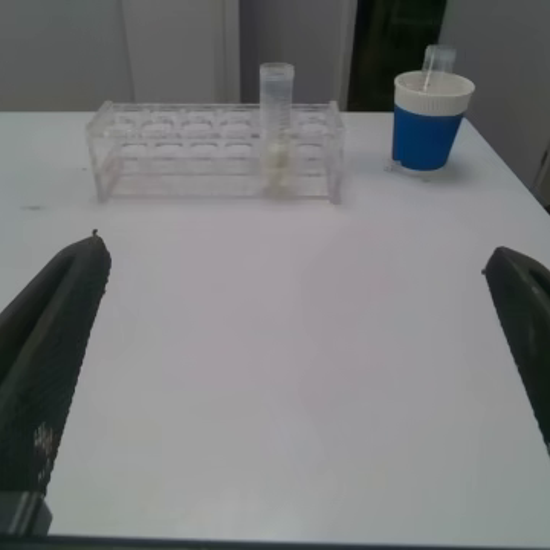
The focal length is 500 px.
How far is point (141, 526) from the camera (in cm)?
24.4
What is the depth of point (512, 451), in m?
0.274
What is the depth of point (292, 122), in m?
0.496
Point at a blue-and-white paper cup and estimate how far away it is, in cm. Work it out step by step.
Position in the image: (431, 109)
Opposite edges: (432, 170), (434, 74)
Size in the image = √((434 − 432)² + (170 − 74)²) = 96 px
Actual size ≈ 9.6 cm
Depth = focal length × actual size / size in the image = 500 × 9.6 / 96 = 50.0 cm
